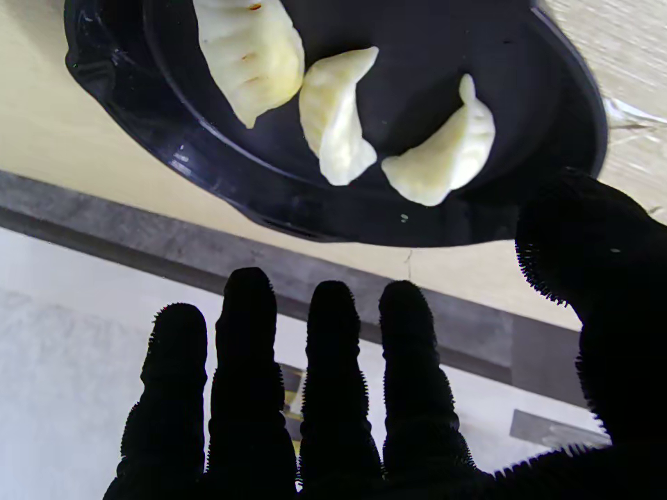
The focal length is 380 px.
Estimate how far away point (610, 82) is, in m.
0.14
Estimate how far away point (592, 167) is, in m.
0.14
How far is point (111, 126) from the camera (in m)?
0.27
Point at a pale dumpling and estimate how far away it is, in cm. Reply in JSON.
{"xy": [344, 151], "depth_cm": 17.4}
